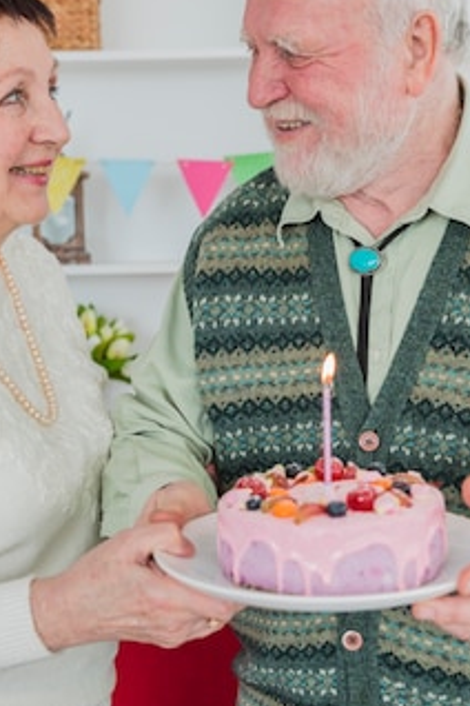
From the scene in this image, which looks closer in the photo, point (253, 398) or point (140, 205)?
point (253, 398)

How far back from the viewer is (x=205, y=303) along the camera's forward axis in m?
1.43

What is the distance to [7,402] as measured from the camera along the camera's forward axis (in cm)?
142

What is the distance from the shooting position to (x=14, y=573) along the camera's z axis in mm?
1401

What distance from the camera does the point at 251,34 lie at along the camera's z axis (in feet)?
4.69

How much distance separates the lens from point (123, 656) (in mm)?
1920

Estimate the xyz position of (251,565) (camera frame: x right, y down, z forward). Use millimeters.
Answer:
(12, 160, 1097)

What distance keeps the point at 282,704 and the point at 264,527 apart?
1.14 ft

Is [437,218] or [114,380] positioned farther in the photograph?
[114,380]

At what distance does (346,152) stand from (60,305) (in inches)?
18.5

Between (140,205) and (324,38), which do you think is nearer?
(324,38)

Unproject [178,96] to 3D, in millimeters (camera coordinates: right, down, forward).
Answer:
(-138, -625, 3526)

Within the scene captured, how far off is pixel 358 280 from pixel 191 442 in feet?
0.83

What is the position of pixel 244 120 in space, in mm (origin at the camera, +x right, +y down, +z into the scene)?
(24, -565, 3532)

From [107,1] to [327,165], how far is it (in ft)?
7.45

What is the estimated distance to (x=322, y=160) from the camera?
1367mm

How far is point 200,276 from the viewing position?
145 centimetres

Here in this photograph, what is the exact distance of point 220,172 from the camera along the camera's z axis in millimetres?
3395

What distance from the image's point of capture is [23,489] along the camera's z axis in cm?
137

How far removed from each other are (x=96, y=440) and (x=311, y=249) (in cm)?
32

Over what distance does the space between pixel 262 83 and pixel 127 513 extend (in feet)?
1.45
